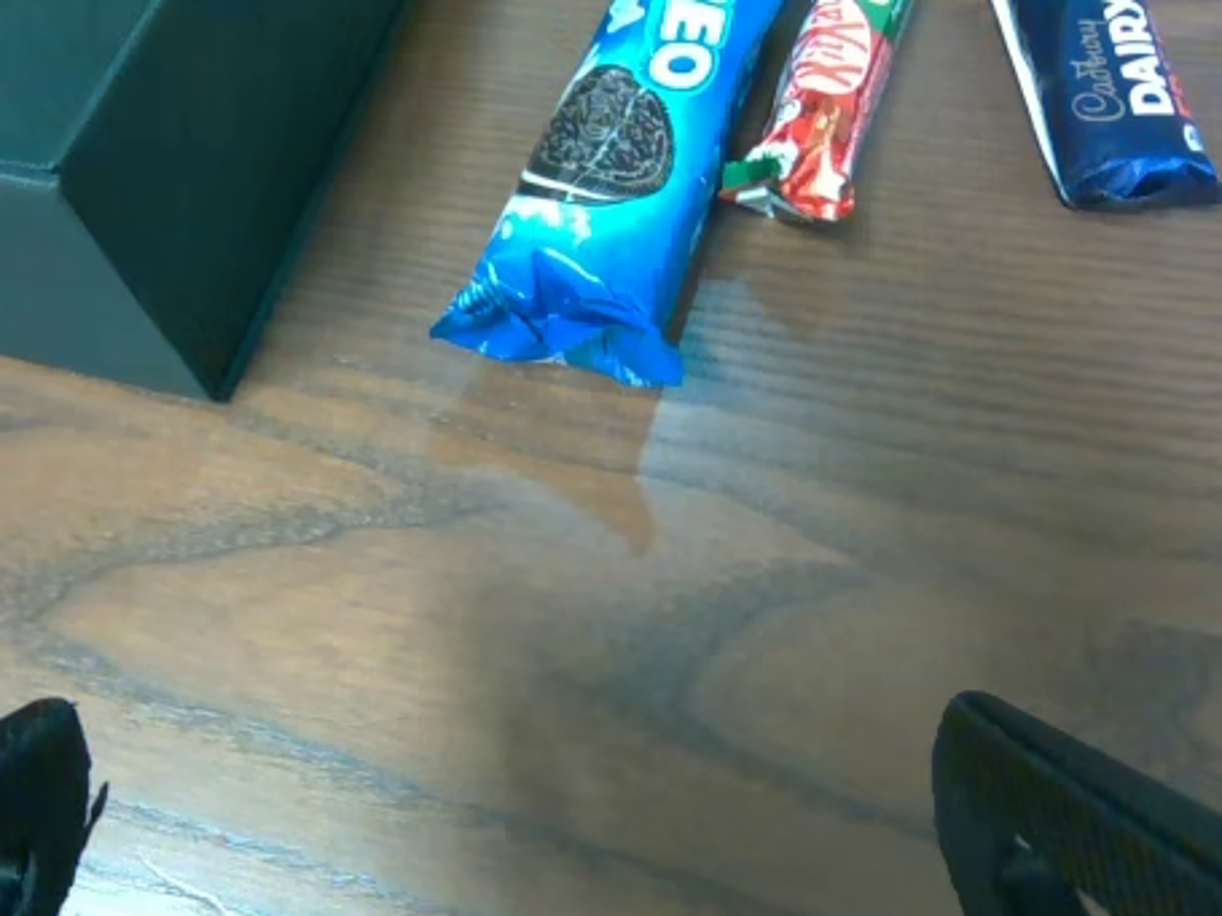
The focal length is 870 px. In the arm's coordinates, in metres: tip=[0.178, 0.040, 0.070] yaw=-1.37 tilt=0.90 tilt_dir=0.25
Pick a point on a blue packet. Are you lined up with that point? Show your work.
Blue packet: at (1105, 100)
Where the gripper would land, going straight down: (524, 822)
Gap right in the picture: about 0.146 m
Gap up in the picture: about 0.163 m
Picture right, in the arm's axes = (cos(yaw), sin(yaw)) = (cos(-1.37), sin(-1.37)) = (0.199, -0.980)
Picture up, in the arm's axes = (-sin(yaw), cos(yaw)) = (0.980, 0.199)
Move = gap right * picture right + gap up * picture up = 0.146 * (0.199, -0.980) + 0.163 * (0.980, 0.199) = (0.189, -0.111) m
New position = tip + move = (0.178, 0.040) + (0.189, -0.111) = (0.367, -0.071) m
Distance to move = sqrt(0.189^2 + (-0.111)^2) = 0.219 m
Lined up (within 0.02 m)? 0.219 >= 0.02, so no
